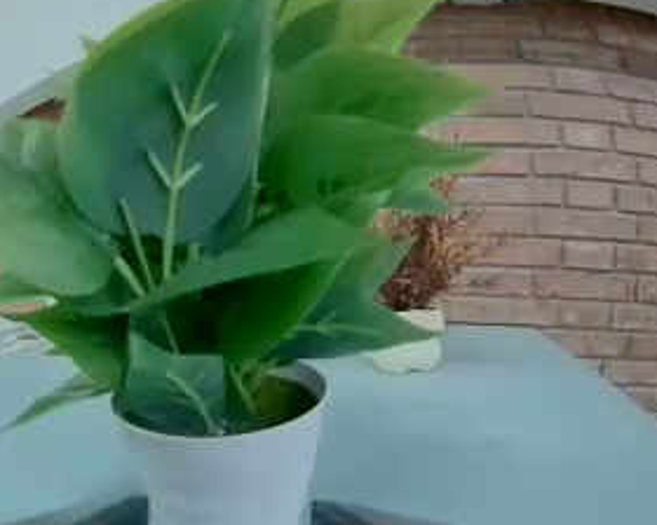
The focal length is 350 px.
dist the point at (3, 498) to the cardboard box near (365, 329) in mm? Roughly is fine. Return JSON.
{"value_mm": null}
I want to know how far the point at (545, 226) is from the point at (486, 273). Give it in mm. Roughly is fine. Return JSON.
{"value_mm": 149}
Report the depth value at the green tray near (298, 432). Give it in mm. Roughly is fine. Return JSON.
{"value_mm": null}
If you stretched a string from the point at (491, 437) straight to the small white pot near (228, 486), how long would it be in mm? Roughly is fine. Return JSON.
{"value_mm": 252}
